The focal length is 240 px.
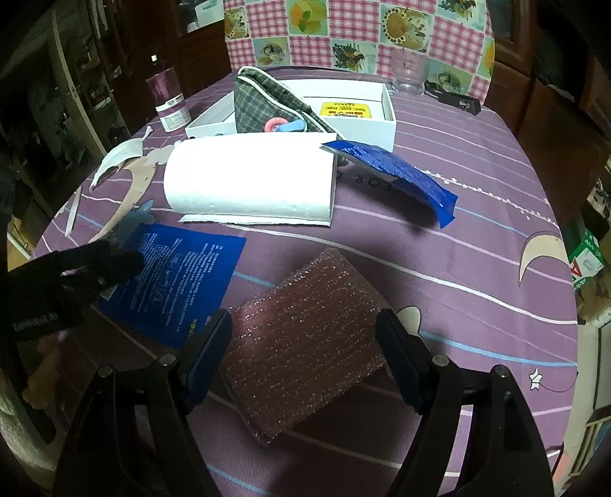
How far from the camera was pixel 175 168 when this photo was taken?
0.166 metres

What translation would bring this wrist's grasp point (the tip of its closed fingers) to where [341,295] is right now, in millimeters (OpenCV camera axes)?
(23, -10, 14)

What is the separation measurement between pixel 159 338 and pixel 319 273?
0.127 meters

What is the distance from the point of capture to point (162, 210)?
0.223 metres

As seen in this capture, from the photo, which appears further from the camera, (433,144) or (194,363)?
(433,144)

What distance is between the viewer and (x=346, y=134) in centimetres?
23.0

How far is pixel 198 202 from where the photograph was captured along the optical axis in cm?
17.6

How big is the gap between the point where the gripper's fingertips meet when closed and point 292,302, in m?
0.016

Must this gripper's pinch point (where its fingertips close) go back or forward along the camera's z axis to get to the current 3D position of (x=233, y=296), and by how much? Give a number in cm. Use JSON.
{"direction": "forward", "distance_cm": 2.9}

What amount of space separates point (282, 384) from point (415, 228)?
0.500ft

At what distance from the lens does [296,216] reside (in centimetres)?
17.4

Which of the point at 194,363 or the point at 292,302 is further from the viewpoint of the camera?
the point at 292,302

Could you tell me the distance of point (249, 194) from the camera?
0.163 meters

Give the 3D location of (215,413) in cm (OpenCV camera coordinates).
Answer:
(-5.4, 9.9, 11.2)

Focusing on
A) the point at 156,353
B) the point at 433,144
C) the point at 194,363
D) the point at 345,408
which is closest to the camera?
the point at 194,363

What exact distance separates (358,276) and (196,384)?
0.380 feet

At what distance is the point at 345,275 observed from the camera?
15.1 centimetres

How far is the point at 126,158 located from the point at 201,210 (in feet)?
0.947

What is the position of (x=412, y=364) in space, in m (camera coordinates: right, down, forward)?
(0.039, 0.040, 0.070)

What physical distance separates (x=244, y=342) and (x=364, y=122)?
0.746 feet

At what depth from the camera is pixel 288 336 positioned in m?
0.131

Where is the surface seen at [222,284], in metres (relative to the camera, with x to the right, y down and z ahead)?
(-0.058, 0.024, 0.163)

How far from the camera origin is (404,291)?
0.148 meters

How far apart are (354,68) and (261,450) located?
735 mm

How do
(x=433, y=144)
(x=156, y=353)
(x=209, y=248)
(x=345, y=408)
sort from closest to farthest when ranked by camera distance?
(x=345, y=408), (x=156, y=353), (x=209, y=248), (x=433, y=144)

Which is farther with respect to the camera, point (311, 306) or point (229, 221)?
point (229, 221)

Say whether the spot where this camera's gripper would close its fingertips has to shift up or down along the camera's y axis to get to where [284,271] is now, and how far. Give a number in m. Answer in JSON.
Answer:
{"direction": "up", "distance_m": 0.023}
